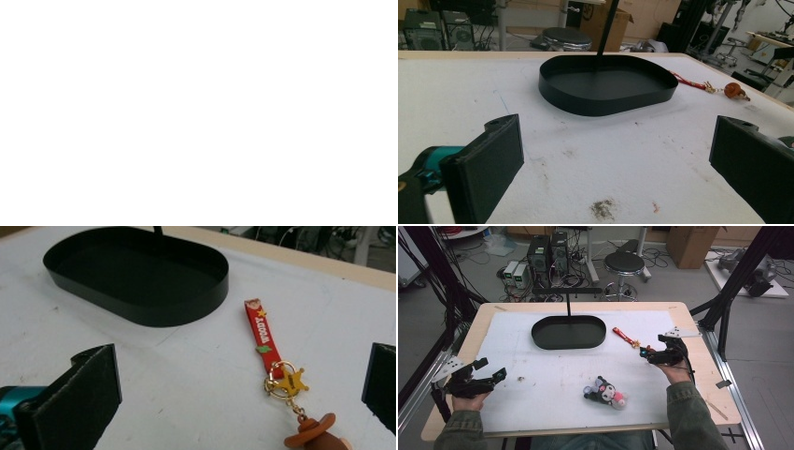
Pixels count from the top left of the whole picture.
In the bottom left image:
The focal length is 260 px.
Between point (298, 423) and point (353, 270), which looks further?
point (353, 270)

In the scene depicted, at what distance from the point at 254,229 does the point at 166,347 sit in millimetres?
1493

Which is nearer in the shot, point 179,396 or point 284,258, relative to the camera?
point 179,396

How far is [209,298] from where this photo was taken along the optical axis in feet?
0.96

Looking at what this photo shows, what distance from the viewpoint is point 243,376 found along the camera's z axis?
9.35 inches

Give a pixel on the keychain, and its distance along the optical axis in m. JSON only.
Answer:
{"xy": [287, 383], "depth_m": 0.215}

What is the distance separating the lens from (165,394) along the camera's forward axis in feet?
0.76

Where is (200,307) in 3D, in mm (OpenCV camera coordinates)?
(2, -34, 290)

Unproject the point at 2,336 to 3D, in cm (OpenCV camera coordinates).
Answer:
(-23.0, -0.1, 31.5)

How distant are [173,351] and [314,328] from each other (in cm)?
15.4

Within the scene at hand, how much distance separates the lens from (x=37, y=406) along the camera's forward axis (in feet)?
0.18

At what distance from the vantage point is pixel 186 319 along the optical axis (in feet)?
0.96

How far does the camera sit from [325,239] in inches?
63.85

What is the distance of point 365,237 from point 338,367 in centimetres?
166.2

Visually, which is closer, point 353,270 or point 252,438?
point 252,438

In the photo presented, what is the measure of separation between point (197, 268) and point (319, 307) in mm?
178

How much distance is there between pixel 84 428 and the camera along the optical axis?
0.07 metres

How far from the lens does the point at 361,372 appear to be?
0.23 m
